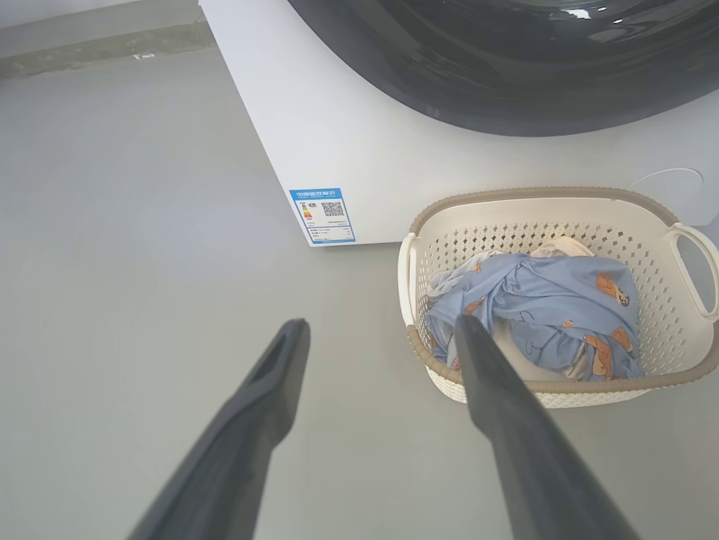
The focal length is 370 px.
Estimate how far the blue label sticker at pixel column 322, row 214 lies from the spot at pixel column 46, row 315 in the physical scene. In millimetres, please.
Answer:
~465 mm
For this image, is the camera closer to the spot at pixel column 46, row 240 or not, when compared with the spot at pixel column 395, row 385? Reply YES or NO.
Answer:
NO
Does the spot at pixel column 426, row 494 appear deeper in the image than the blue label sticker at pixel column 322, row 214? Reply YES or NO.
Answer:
NO
